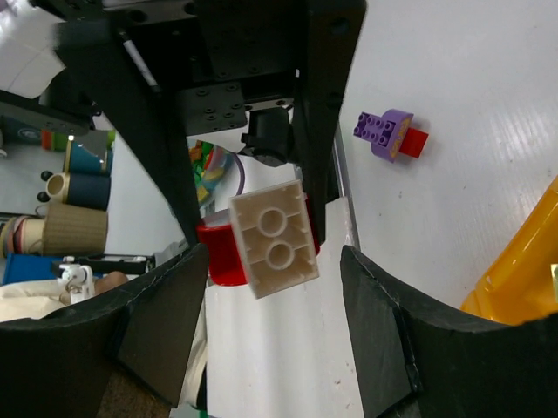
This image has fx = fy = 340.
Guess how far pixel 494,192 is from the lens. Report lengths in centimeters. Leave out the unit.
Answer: 33.7
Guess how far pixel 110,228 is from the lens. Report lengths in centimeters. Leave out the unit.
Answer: 214.6
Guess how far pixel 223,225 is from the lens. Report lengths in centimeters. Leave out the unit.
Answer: 16.4
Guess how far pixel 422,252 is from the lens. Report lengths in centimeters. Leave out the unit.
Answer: 39.8
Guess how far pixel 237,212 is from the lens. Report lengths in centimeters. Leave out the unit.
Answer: 14.6
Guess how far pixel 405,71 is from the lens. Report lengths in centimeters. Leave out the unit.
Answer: 45.1
